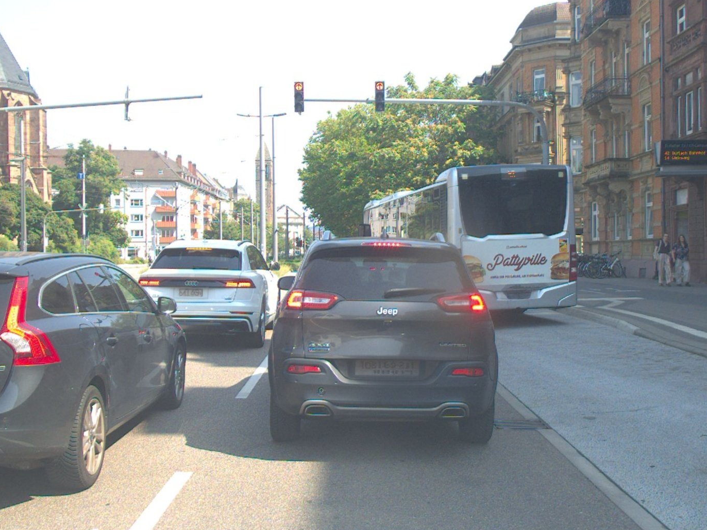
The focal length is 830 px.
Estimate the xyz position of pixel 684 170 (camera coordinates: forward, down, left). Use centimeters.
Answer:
(1572, -171, -628)

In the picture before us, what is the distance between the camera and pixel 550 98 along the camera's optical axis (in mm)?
60740

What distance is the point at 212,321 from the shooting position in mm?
12390

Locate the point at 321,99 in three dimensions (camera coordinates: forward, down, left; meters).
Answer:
(23.56, -4.49, 0.91)

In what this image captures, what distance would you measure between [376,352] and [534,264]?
10.1 metres

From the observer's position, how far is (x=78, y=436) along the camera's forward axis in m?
4.84

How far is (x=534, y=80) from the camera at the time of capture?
61960 millimetres

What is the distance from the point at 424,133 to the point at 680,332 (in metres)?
52.2

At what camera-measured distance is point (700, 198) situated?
31087 mm

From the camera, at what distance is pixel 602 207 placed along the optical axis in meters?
43.0

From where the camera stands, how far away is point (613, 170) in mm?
39036

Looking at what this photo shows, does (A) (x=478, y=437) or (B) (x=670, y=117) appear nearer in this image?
(A) (x=478, y=437)

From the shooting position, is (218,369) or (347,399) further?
(218,369)

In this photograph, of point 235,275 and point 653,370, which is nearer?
point 653,370

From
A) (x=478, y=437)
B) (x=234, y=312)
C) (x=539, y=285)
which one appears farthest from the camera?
(x=539, y=285)

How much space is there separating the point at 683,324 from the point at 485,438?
913 cm

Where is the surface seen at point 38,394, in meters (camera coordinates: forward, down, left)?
(4.81, 0.71, 1.81)

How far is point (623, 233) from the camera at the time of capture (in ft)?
133

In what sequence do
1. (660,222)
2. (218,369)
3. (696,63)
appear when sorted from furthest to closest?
(660,222) > (696,63) > (218,369)

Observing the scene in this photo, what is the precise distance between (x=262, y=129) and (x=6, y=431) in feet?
134

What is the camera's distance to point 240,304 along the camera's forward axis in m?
12.5

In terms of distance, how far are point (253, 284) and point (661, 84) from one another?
1090 inches

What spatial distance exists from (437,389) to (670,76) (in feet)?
92.6
